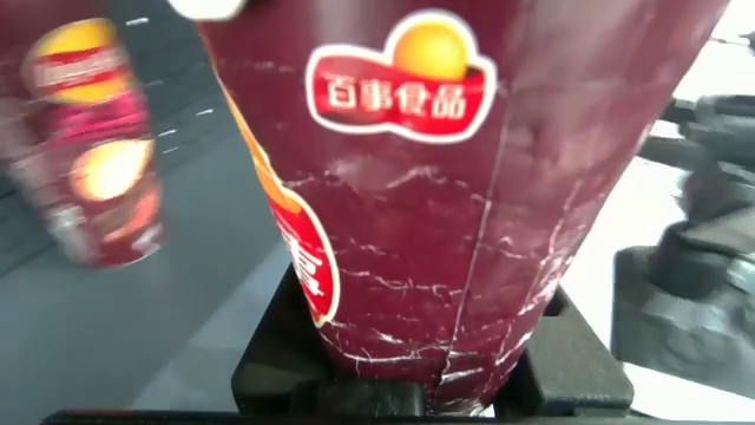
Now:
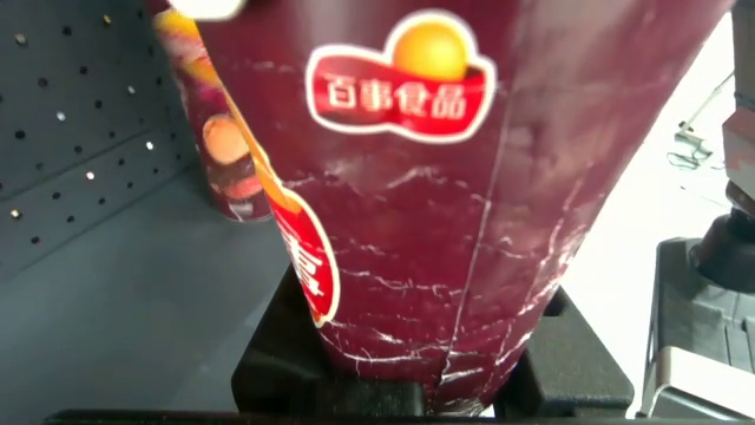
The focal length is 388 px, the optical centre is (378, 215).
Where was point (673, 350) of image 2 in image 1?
[625, 365]
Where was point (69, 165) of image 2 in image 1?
out of view
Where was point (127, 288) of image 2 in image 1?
out of view
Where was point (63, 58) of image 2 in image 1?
out of view
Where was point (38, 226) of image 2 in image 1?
out of view
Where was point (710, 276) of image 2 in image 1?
[662, 284]
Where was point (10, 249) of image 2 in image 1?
out of view
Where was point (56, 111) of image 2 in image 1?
out of view
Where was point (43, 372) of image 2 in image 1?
out of view
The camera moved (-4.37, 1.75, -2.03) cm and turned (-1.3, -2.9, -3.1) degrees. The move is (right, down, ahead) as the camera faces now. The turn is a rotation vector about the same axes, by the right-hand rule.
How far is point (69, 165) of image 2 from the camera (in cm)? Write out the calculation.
Match in image 1: out of view, so can't triangulate
Depth by eye ≈ 27.3 cm
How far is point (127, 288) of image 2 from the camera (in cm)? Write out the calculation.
Match in image 1: out of view, so can't triangulate
Depth by eye ≈ 27.6 cm
